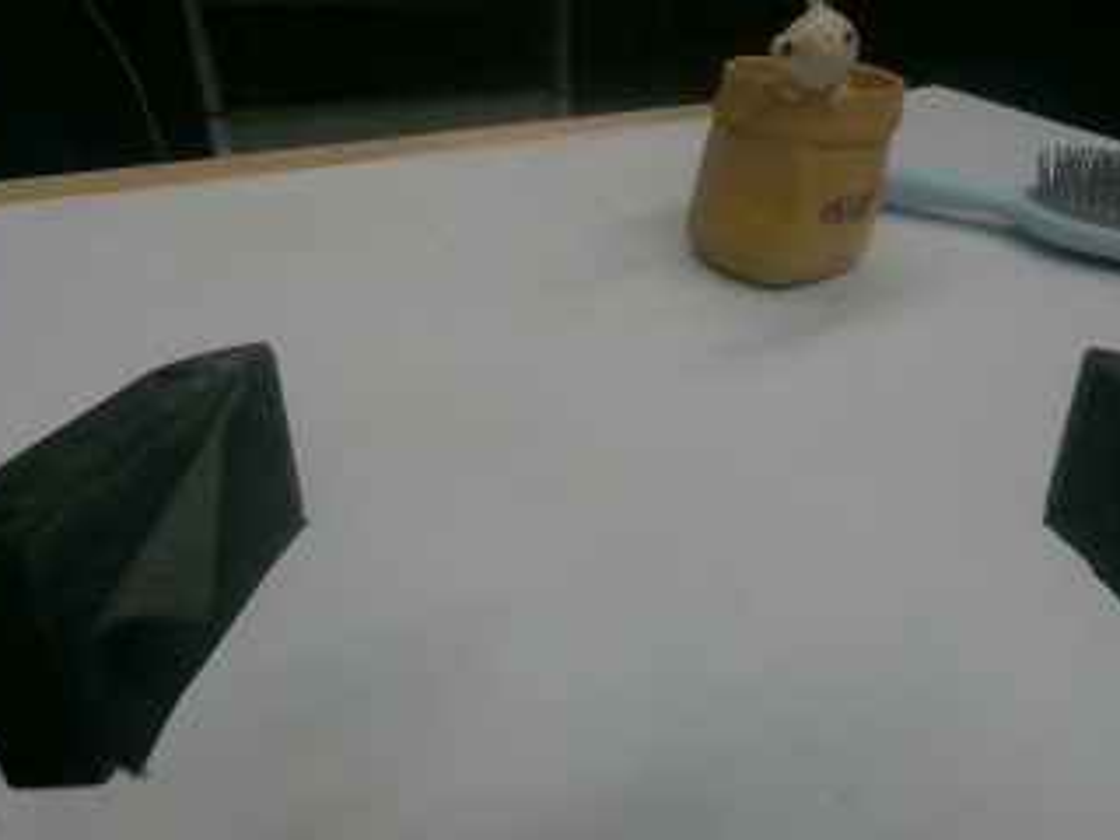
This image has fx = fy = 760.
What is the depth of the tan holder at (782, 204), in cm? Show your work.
Real size ≈ 7.2 cm
Edge pixels: (766, 281), (812, 91)
Size in pixels = √((812 − 766)² + (281 − 91)²) = 195 px
Distance from the camera = focal length × real size ÷ size in pixels = 760 × 7.2 ÷ 195 = 28.1 cm
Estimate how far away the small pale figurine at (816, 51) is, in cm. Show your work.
Real size ≈ 2.9 cm
Edge pixels: (771, 45), (854, 57)
Size in pixels = √((854 − 771)² + (57 − 45)²) = 84 px
Distance from the camera = focal length × real size ÷ size in pixels = 760 × 2.9 ÷ 84 = 26.2 cm
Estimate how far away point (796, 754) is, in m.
0.147
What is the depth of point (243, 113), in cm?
147.4
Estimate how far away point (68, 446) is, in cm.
6.1
